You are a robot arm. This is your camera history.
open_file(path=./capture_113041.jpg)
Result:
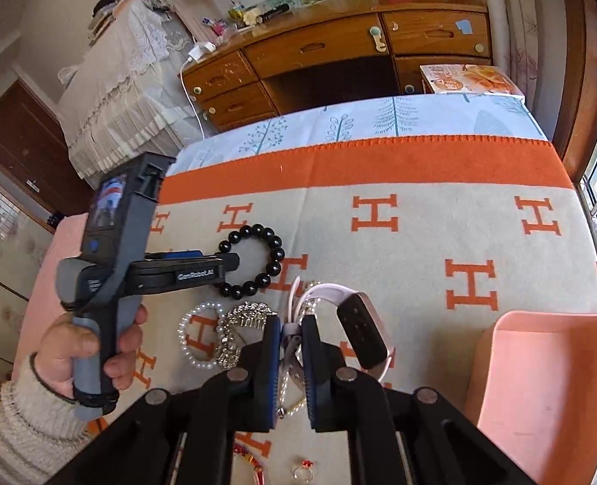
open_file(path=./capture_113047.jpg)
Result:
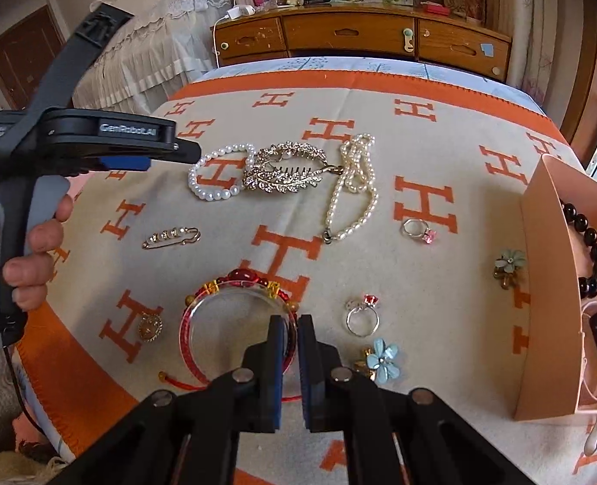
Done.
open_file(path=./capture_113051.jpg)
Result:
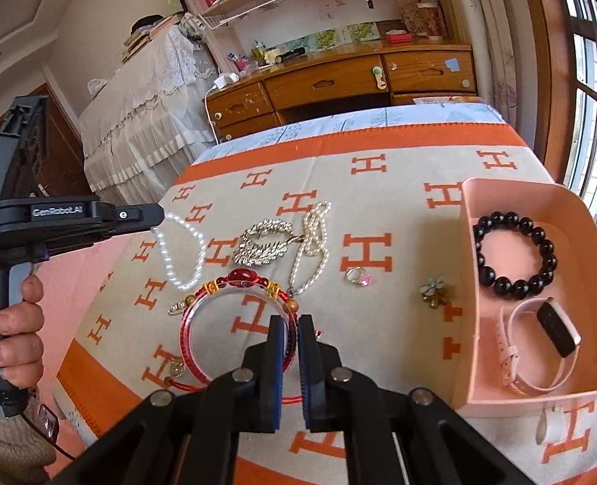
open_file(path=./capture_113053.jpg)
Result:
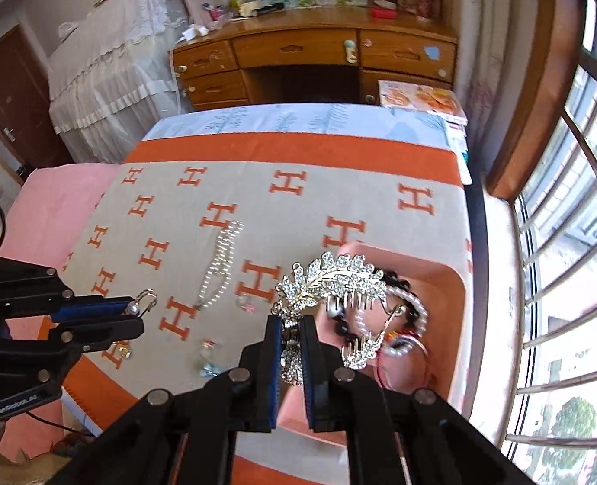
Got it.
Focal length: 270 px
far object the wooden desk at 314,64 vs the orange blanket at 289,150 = the wooden desk
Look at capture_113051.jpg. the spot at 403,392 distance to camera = 6 inches
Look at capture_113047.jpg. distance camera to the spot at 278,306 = 5 inches
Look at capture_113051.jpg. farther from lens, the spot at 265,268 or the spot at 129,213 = the spot at 265,268
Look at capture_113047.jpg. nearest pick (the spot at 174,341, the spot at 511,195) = the spot at 174,341
